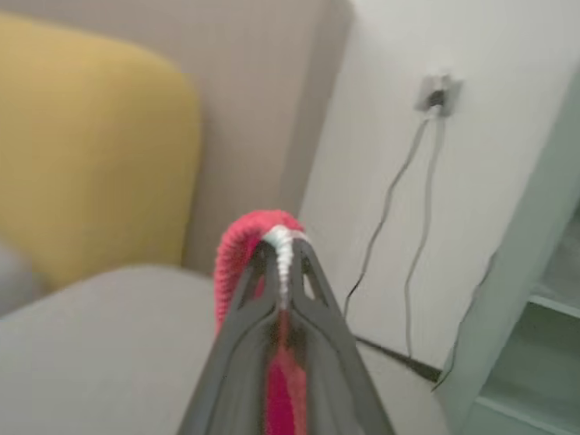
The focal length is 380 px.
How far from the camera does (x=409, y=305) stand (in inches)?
40.66

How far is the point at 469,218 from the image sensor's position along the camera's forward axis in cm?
93.0

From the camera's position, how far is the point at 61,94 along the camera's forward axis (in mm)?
547

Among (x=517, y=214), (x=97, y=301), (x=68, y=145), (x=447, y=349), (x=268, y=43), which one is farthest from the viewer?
(x=447, y=349)

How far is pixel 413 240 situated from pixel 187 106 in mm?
636

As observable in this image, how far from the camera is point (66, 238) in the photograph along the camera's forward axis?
0.604 metres

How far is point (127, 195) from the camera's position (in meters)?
0.662

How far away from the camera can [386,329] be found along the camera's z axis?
3.507 feet

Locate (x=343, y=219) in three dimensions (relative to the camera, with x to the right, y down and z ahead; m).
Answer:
(0.144, 0.004, 1.026)

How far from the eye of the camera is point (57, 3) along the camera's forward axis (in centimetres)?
84.0

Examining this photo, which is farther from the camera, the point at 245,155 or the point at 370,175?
the point at 370,175

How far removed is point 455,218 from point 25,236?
35.41 inches

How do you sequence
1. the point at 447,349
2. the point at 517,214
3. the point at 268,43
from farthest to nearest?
the point at 447,349, the point at 517,214, the point at 268,43

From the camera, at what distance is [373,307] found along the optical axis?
106.6 cm

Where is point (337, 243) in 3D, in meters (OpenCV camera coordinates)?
(0.130, 0.073, 1.047)

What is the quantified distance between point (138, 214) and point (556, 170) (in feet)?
2.615

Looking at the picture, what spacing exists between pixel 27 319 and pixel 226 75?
56.6 cm

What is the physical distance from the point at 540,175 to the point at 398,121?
1.080ft

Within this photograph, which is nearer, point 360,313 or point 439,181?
point 439,181

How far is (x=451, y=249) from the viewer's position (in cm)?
95.9

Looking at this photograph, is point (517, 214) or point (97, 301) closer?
point (97, 301)

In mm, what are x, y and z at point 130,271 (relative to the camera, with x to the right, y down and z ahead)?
(-242, 83, 571)

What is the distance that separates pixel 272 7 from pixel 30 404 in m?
0.717
